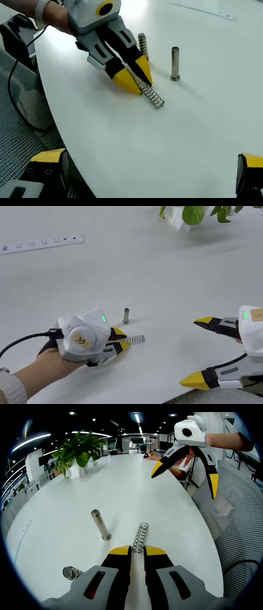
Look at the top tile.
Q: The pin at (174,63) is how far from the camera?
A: Approximately 8.8 in.
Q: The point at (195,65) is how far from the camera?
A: Approximately 10.4 in.
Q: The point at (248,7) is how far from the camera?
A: Approximately 18.6 in.
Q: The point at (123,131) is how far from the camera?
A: Approximately 8.0 in.
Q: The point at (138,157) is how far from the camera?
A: Approximately 7.0 in.
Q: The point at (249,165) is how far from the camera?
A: Approximately 2.9 in.
